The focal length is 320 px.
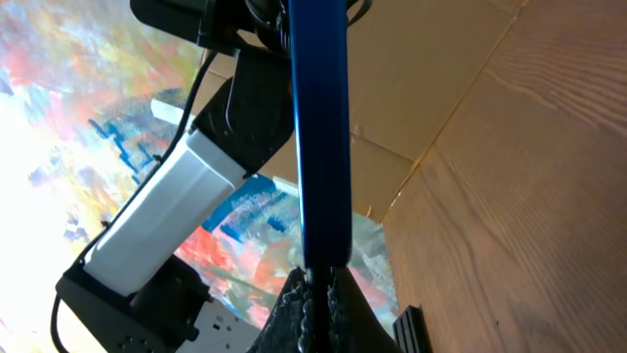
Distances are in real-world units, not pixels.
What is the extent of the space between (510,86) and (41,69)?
111.5 centimetres

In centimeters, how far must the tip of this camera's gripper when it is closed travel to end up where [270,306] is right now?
109.7

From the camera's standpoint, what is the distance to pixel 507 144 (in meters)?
0.52

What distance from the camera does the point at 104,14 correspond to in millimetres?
767

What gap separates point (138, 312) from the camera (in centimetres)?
29.0

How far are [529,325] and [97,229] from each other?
45.34 inches

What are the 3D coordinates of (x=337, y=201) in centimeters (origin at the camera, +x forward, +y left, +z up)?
(7.2, -0.6, -0.6)

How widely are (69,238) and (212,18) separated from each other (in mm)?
1168

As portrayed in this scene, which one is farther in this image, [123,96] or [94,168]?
[94,168]

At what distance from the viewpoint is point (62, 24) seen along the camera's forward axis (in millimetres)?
784

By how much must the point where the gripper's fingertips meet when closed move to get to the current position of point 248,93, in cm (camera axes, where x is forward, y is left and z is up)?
(11.0, 4.0, 8.7)

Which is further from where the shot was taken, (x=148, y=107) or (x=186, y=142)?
(x=148, y=107)

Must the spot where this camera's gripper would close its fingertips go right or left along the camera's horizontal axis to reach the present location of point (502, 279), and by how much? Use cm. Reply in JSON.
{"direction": "right", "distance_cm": 25.7}

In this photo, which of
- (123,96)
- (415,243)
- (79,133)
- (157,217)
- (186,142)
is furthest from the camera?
(79,133)

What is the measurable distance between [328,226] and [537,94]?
0.57 meters

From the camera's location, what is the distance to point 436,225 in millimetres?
634

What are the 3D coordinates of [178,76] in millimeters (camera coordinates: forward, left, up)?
(811, 338, 251)

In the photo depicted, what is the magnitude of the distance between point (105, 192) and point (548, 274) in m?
1.09

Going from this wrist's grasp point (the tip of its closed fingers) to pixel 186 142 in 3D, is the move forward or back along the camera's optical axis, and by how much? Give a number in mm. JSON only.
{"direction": "forward", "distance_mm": 126}

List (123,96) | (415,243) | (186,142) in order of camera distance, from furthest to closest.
1. (123,96)
2. (415,243)
3. (186,142)

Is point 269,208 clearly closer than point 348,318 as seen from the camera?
No

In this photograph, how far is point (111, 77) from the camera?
2.711 feet

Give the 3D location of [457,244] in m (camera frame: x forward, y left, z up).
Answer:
(0.544, -0.251, -0.120)

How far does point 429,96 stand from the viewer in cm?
74.7

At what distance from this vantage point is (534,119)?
1.590ft

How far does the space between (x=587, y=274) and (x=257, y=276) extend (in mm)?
896

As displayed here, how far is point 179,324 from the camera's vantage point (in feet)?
1.05
